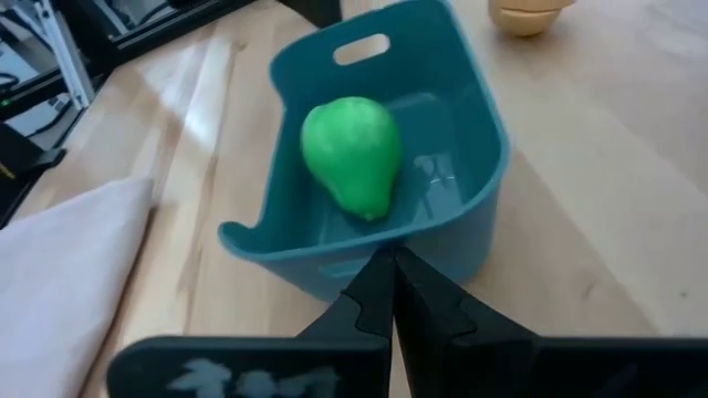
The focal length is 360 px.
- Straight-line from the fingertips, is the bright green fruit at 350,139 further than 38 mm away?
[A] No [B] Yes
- B
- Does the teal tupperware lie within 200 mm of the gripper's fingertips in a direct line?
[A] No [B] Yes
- B
